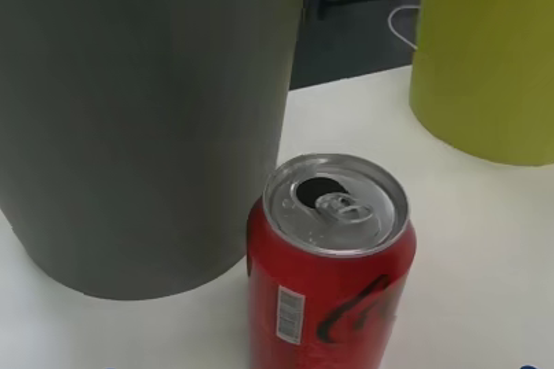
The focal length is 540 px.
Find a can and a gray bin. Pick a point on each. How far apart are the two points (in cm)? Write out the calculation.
Can: pixel (328, 262), depth ~ 18.0 cm
Gray bin: pixel (147, 18), depth ~ 18.0 cm
Gap in the image plane ~ 10.2 cm
Depth gap = 18.0 - 18.0 = 0.0 cm
Straight-line distance = sqrt(gap in the image plane**2 + depth gap**2) = sqrt(10.2**2 + 0.0**2) = 10.2 cm
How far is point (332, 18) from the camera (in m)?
2.29
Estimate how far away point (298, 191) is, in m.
0.20
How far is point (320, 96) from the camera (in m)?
0.47
